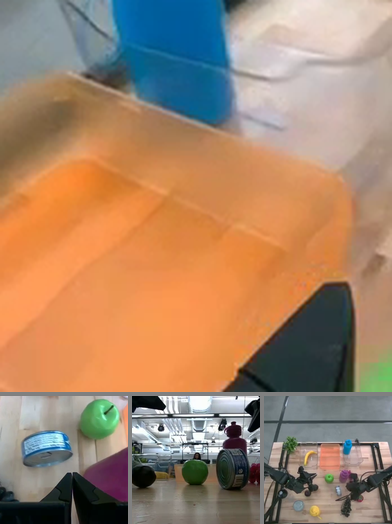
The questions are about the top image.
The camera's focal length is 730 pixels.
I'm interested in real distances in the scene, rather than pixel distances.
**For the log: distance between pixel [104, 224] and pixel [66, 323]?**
8.1 cm

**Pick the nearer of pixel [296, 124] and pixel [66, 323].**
pixel [66, 323]

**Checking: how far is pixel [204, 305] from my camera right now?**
42.1 cm

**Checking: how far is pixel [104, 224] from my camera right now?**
48.9 cm

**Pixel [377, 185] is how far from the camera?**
47.3 cm

